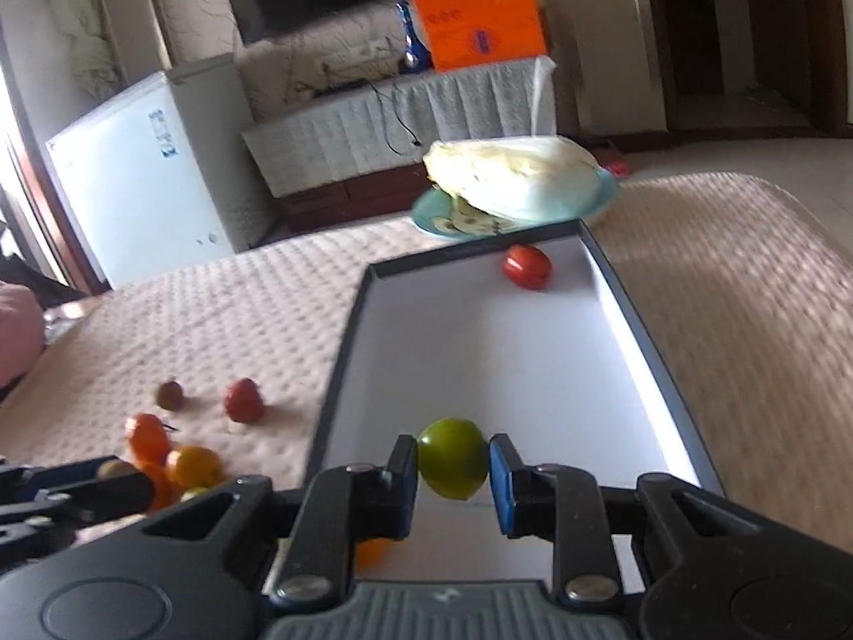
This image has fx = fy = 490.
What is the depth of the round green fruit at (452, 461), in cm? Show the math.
Actual size ≈ 2.5 cm
Endpoints: (452, 417), (452, 499)
Apparent size = 499 − 417 = 82 px
Depth = focal length × actual size / apparent size = 490 × 2.5 / 82 = 14.9 cm
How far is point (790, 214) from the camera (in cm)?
37.6
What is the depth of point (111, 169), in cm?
166.1
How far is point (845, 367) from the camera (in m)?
0.223
